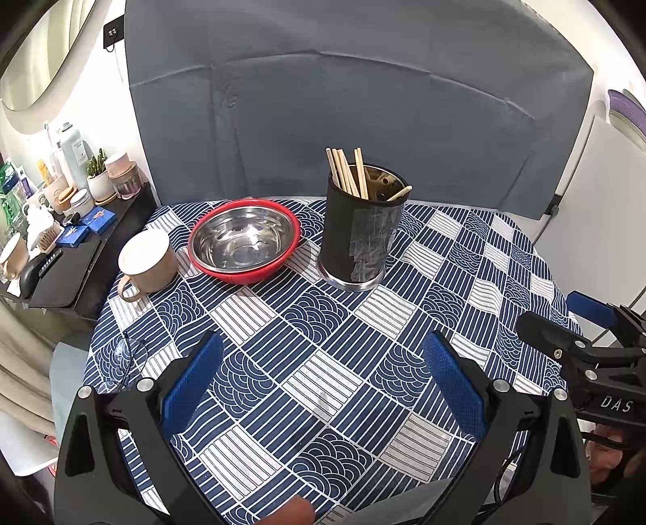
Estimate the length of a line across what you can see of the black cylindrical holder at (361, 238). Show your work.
Real span ≈ 19.0 cm
Opposite edges: (354, 290), (371, 166)
Span in pixels = √((371 − 354)² + (290 − 166)²) = 125 px
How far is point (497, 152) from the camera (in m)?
0.45
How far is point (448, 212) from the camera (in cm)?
55.5
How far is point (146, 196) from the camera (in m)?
0.45
